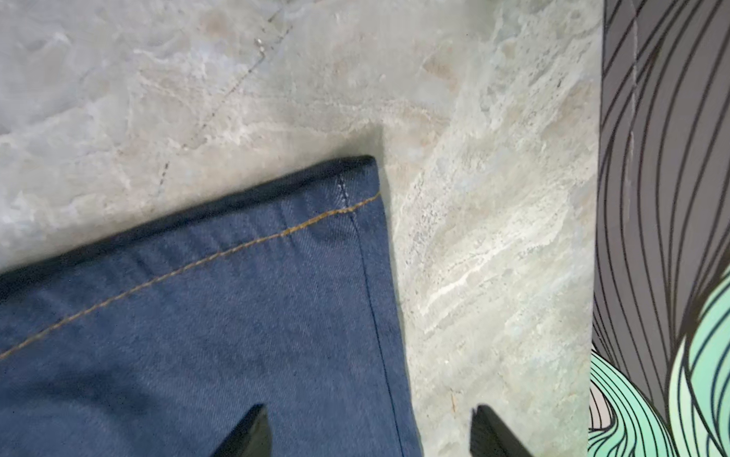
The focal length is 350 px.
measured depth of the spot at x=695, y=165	19.4 centimetres
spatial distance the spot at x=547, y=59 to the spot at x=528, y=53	1.4 centimetres
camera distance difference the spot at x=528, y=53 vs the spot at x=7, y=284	5.4 centimetres
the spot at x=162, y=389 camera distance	13.8 centimetres
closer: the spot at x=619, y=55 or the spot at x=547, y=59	the spot at x=547, y=59
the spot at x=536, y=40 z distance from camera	15.5 centimetres
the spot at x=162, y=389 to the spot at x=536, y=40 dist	20.8 centimetres
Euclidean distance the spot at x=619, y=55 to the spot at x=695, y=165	7.2 centimetres
